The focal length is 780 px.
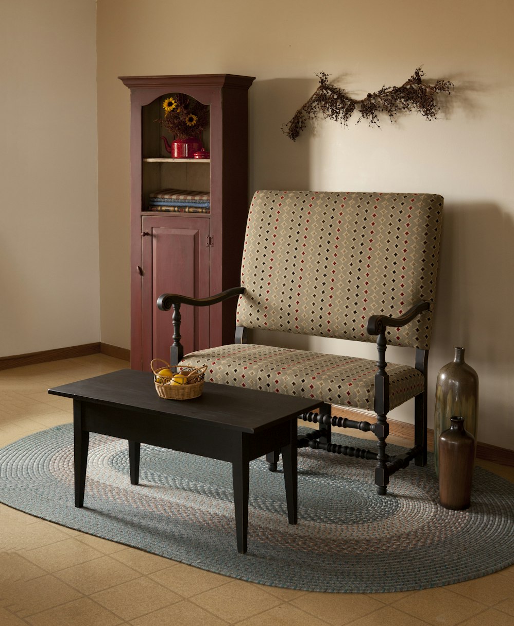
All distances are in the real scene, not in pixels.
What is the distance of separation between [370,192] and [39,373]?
2.72 meters

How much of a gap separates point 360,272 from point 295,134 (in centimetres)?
104

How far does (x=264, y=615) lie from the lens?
92.8 inches

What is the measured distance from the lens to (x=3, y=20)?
5.22 metres

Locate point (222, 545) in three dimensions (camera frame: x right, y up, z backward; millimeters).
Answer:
(-125, -836, -2799)

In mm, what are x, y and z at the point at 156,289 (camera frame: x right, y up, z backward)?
(-601, 138, -4656)

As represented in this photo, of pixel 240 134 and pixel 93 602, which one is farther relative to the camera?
pixel 240 134

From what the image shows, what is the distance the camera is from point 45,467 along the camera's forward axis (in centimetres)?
359

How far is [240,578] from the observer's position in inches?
101

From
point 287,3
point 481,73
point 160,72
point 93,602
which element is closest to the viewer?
point 93,602

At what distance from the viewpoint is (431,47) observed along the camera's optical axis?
3.73m

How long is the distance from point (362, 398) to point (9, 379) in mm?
2875

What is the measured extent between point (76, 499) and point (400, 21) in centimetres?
270

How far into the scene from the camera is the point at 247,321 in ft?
13.4

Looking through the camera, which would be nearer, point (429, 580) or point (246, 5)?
point (429, 580)

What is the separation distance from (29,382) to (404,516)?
2942mm

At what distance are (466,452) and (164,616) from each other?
1.36 m

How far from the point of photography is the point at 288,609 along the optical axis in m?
2.39

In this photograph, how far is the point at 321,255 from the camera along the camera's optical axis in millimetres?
3846

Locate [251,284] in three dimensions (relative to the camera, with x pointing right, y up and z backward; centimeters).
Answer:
(-3, 15, -405)

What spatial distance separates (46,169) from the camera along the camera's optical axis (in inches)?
219

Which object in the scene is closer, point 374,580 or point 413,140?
point 374,580

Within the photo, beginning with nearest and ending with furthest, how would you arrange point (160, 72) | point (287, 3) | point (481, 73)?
1. point (481, 73)
2. point (287, 3)
3. point (160, 72)
